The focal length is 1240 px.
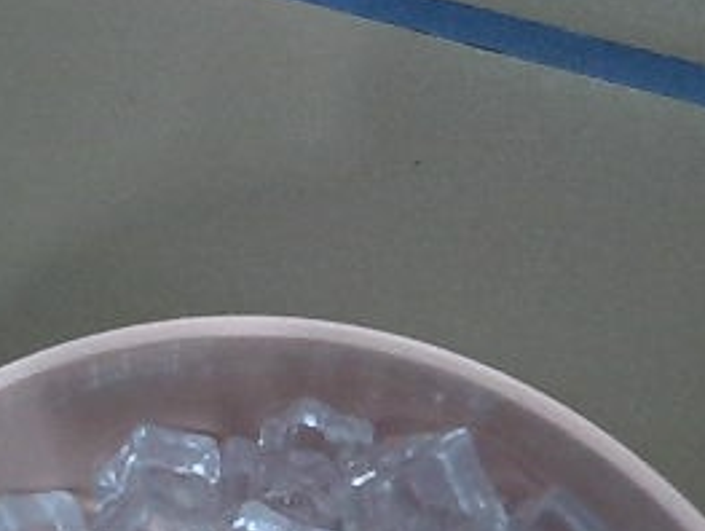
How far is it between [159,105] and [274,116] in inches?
1.17

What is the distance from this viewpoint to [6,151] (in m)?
0.32

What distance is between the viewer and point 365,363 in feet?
0.71

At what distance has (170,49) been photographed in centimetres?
31.5

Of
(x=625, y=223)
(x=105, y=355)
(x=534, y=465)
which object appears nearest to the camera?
(x=105, y=355)

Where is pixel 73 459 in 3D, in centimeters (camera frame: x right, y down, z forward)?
(-5.7, 4.0, 25.4)

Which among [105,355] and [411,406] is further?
[411,406]

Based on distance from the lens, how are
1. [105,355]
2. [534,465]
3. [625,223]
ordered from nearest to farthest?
[105,355] < [534,465] < [625,223]

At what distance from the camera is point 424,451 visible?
0.800ft

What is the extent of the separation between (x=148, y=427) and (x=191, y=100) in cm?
9.6

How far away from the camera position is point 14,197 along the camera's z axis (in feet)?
1.03

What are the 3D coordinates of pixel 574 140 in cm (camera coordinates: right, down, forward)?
(5.5, -3.1, 30.6)

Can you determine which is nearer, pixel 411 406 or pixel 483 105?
pixel 411 406

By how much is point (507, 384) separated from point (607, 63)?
132 millimetres

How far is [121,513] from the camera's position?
255 millimetres

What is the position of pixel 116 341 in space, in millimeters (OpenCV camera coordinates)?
(-40, 13, 208)

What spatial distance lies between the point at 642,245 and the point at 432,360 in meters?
0.12

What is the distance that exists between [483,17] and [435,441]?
0.392 ft

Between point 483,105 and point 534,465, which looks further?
point 483,105

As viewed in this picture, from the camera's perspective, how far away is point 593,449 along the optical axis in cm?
20.1

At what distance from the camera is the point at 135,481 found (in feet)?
0.84

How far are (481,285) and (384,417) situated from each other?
0.07 m

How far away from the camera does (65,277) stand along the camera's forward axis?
0.31 metres
